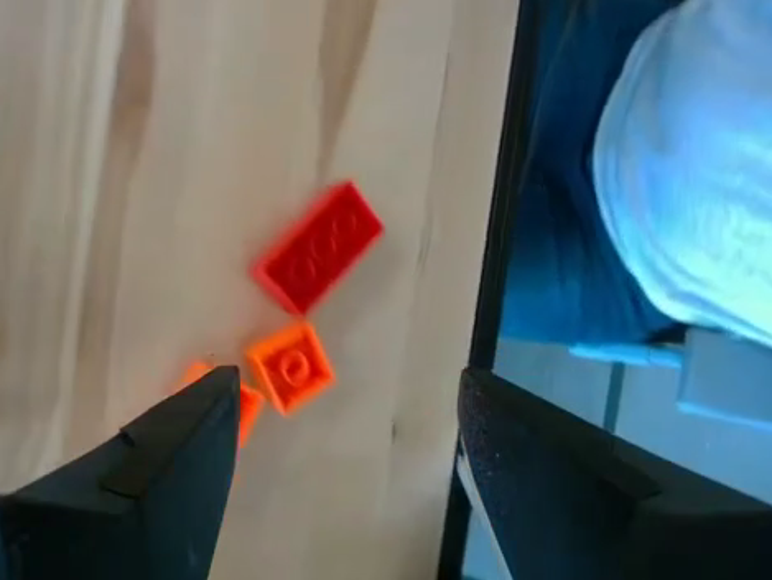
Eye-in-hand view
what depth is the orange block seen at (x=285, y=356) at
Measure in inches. 10.2 inches
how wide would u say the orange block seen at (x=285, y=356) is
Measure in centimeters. 3.3 centimeters
